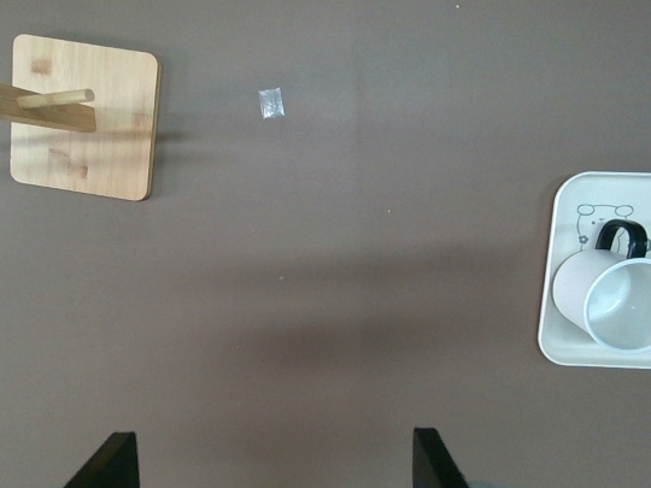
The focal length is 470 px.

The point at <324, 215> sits 52.9 centimetres from the camera.
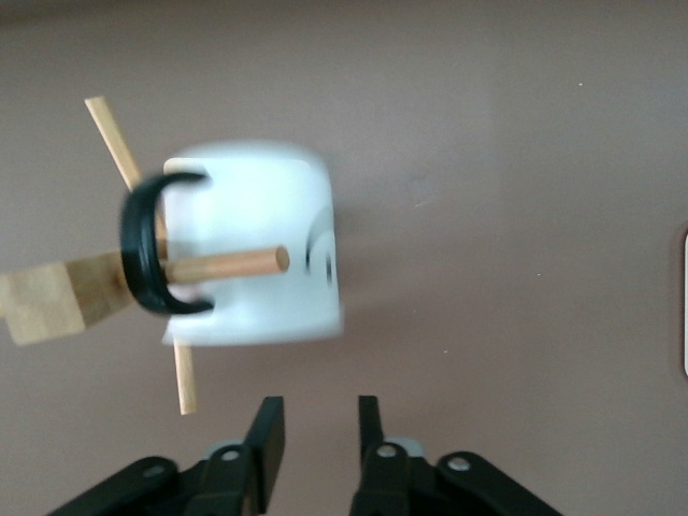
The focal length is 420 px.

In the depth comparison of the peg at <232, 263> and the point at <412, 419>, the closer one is the peg at <232, 263>.
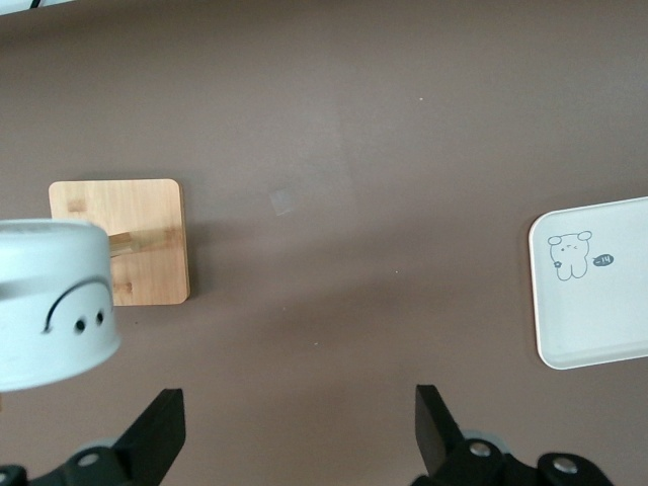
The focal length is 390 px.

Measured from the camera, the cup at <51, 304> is 22.9 centimetres away.
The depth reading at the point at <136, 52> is 47.2 centimetres.
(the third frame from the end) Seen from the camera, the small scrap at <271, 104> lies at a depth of 51.3 centimetres.
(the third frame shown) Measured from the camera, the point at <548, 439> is 55.5 centimetres away.
